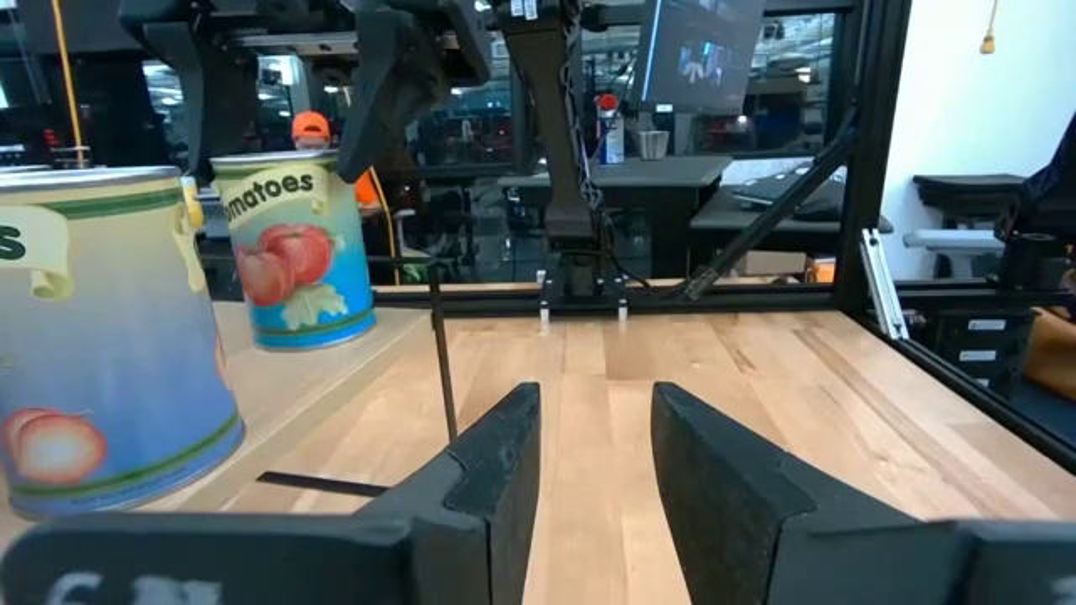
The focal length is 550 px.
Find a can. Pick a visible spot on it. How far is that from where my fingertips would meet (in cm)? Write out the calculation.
Where the fingertips would meet: at (592, 403), depth: about 11.0 cm
Can: at (290, 202), depth: about 26.0 cm
Forward = object depth - fingertip depth = 26.0 - 11.0 = 15.0 cm
Right of the fingertips: about -13.1 cm
Down from the fingertips: about -7.0 cm
Straight-line distance = sqrt(forward^2 + right^2 + down^2) = sqrt(15.0^2 + (-13.1)^2 + (-7.0)^2) = 21.1 cm
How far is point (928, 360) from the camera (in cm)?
57.7
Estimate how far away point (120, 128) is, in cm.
289.9
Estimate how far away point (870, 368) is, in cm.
56.6
